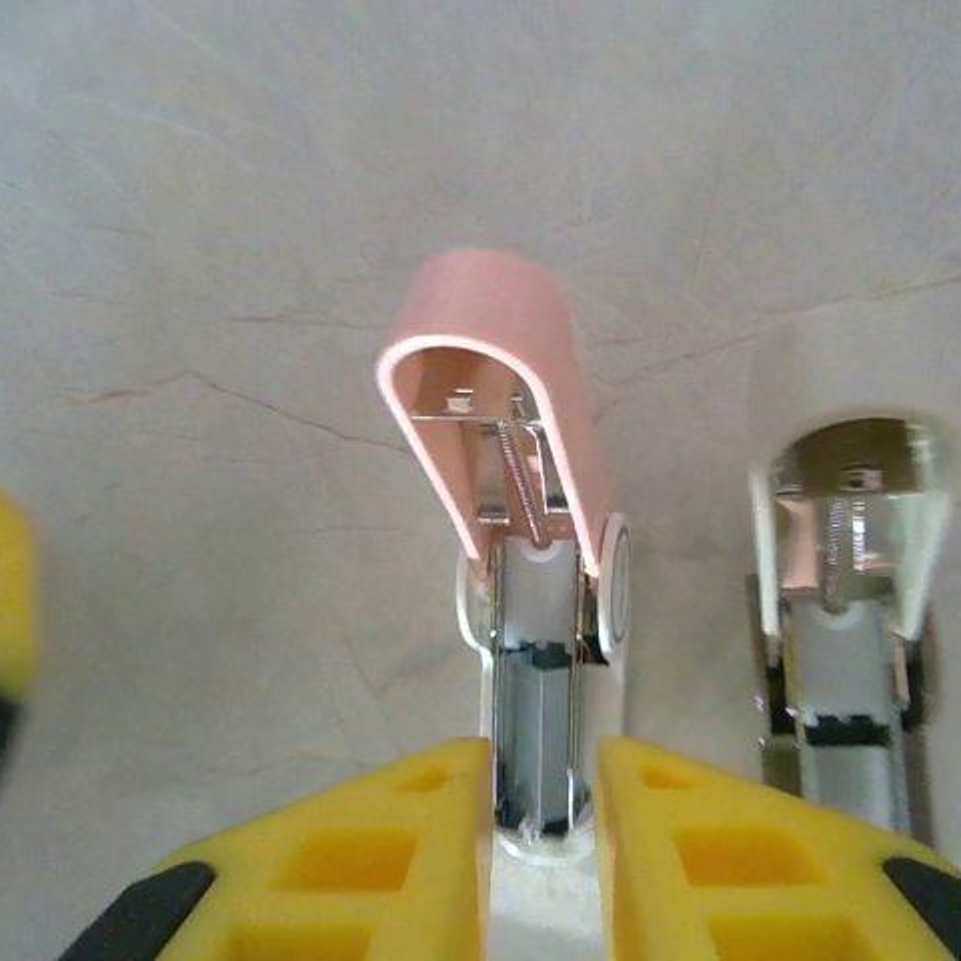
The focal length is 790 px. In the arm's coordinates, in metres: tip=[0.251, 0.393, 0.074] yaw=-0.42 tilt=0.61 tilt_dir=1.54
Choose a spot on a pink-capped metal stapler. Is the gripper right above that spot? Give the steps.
Pink-capped metal stapler: at (491, 301)
Where the gripper would land: (609, 704)
Gap right in the picture ≈ -0.003 m
Gap up in the picture ≈ 0.056 m
Picture right, in the arm's axes = (cos(yaw), sin(yaw)) = (cos(-0.42), sin(-0.42)) = (0.913, -0.408)
Picture up, in the arm's axes = (-sin(yaw), cos(yaw)) = (0.408, 0.913)
Move = gap right × picture right + gap up × picture up = -0.003 × (0.913, -0.408) + 0.056 × (0.408, 0.913) = (0.020, 0.052) m
Target = tip + move = (0.251, 0.393) + (0.020, 0.052) = (0.271, 0.445) m
Distance to move = √(0.020² + 0.052²) = 0.056 m
Lined up (within 0.02 m)? 0.056 ≥ 0.02, so no
